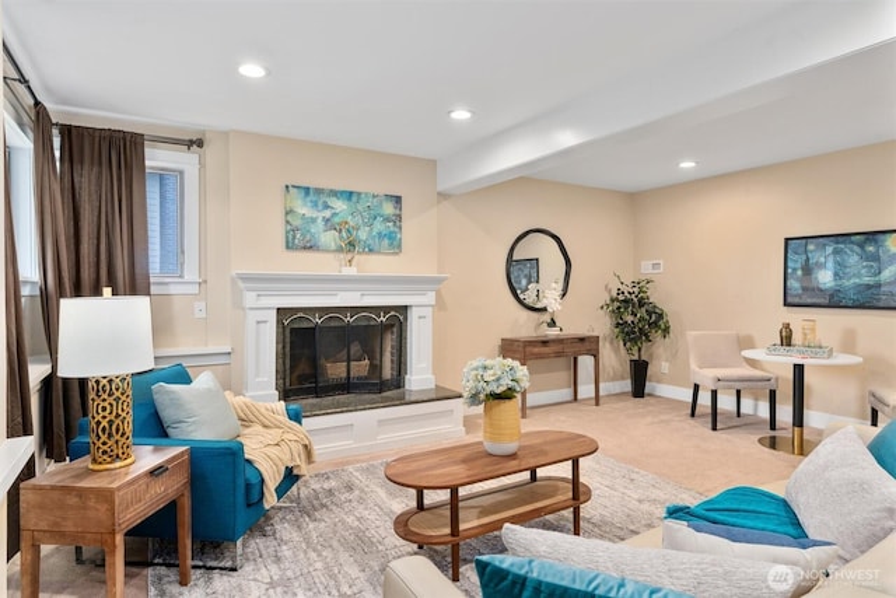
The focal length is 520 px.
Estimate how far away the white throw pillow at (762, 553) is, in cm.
115.8
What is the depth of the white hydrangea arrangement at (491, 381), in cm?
252.9
